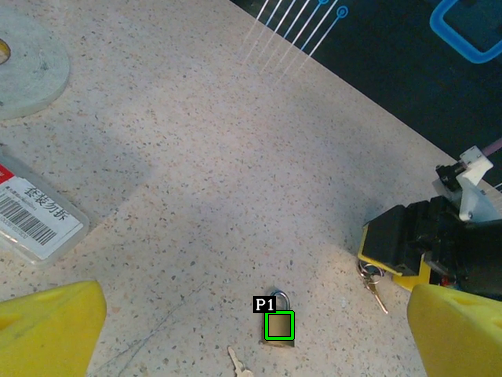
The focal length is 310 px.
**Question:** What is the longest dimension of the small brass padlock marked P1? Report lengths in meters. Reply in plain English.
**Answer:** The length of the small brass padlock marked P1 is about 0.043 meters.

